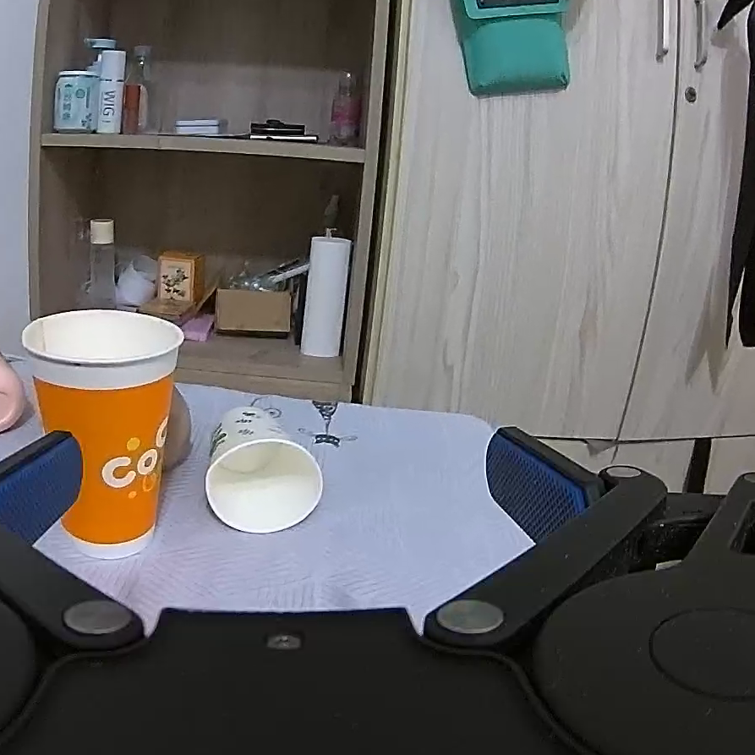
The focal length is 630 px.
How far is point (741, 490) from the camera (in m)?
0.073
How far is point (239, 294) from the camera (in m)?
0.972
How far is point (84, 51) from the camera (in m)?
0.921
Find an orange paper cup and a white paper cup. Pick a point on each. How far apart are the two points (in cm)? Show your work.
Orange paper cup: at (100, 364), depth ≈ 29.8 cm
White paper cup: at (264, 483), depth ≈ 39.4 cm
Gap across the image ≈ 11.7 cm
Depth gap = 39.4 - 29.8 = 9.6 cm
Straight-line distance = sqrt(gap across the image^2 + depth gap^2) = sqrt(11.7^2 + 9.6^2) = 15.1 cm
